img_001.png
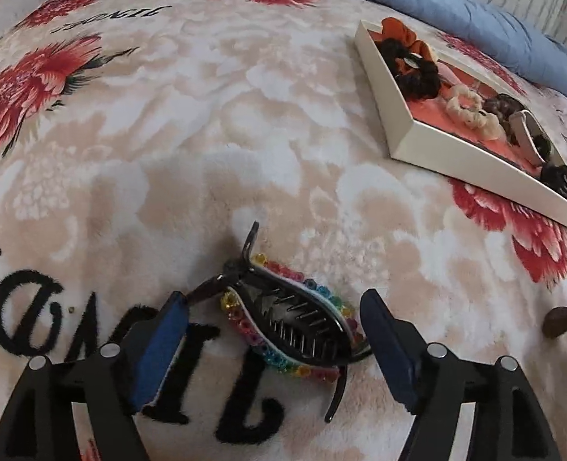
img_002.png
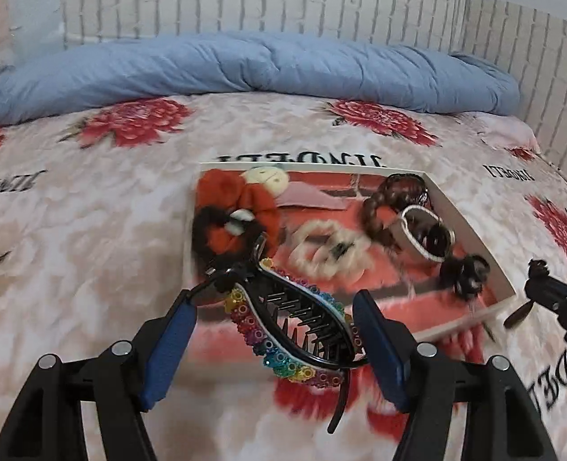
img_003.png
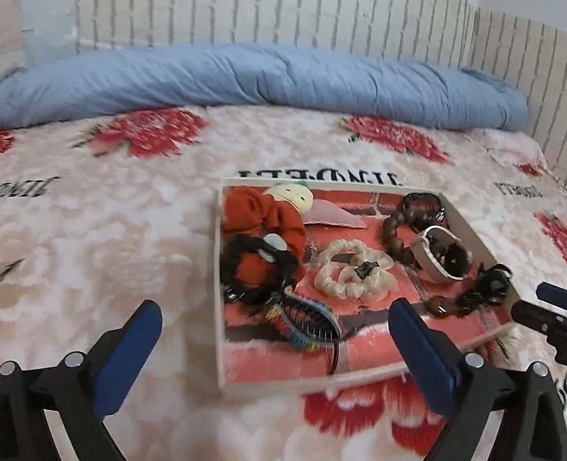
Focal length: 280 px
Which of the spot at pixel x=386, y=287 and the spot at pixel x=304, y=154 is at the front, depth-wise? the spot at pixel x=386, y=287
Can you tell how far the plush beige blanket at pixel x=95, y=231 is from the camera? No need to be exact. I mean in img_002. 254mm
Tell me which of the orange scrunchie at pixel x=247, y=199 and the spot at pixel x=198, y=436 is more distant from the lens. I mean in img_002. the orange scrunchie at pixel x=247, y=199
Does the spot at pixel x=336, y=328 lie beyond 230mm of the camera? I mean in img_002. no
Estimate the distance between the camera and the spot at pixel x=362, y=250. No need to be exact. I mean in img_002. 264mm
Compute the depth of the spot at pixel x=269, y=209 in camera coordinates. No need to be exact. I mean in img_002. 266mm
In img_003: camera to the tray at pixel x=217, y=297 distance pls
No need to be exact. 193mm
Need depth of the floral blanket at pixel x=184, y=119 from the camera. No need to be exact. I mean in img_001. 166mm
